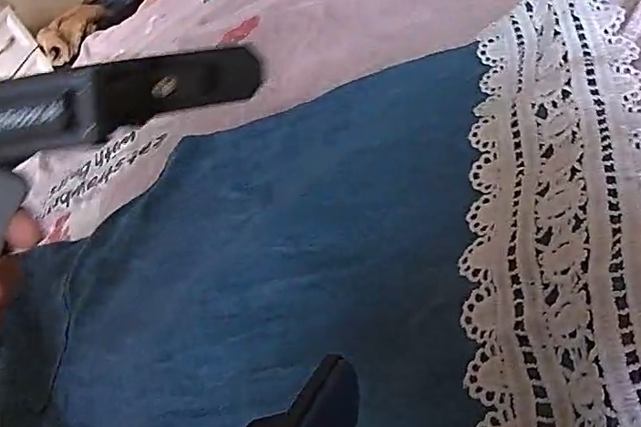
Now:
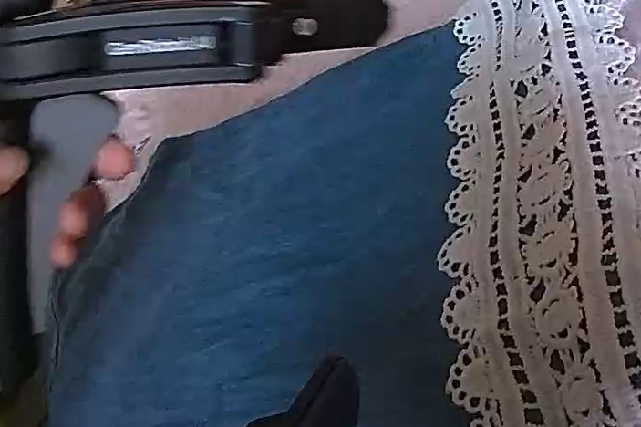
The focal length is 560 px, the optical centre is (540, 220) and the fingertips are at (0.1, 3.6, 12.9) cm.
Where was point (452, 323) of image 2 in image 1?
[470, 324]
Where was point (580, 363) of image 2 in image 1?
[586, 360]
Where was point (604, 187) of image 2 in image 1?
[616, 204]
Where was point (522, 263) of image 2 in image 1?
[537, 270]
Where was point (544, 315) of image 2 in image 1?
[557, 317]
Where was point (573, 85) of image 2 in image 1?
[590, 110]
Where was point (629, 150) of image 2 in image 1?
[640, 171]
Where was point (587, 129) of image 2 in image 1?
[602, 151]
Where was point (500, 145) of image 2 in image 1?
[520, 162]
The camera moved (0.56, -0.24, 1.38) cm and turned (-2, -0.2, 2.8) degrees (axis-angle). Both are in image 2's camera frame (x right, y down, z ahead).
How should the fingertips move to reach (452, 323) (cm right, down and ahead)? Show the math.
Same point in image 1: (470, 324)
Lens distortion: small
Without the rotation = (470, 324) rotated by (2, 0.2, -2.8) degrees = (477, 307)
Shift in x = 477 - 452 = 25 px
Pixels from centre = 477 - 540 = -63 px
Depth = (focal length × move right - pixels from centre × move ahead) / shift = (560 × 0.56 - (-63) × 1.38) / 25 = (313.6 - (-86.94)) / 25 = 400.54 / 25 = 16.0 cm
Right of the camera = (x - centre x) × depth / focal length = (452 - 540) × 16.0 / 560 = -2.5 cm
Down from the camera = (y - centre y) × depth / focal length = (323 - 220) × 16.0 / 560 = 2.9 cm
Offset = (right, down, depth) - fingertips = (-2.5, 2.9, 16.0) - (0.1, 3.6, 12.9) = (-2.6, -0.7, 3.1) cm
Between the fingers? no
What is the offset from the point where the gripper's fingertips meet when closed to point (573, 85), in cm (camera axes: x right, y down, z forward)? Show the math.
Same point in image 1: (590, 110)
Lens distortion: too large to triangulate
Depth by eye ≈ 17.2 cm
Right of the camera ≈ 1.0 cm
Down from the camera ≈ -4.3 cm
Offset = (right, down, depth) - fingertips = (1.0, -4.3, 17.2) - (0.1, 3.6, 12.9) = (0.9, -7.9, 4.3) cm
Between the fingers? no
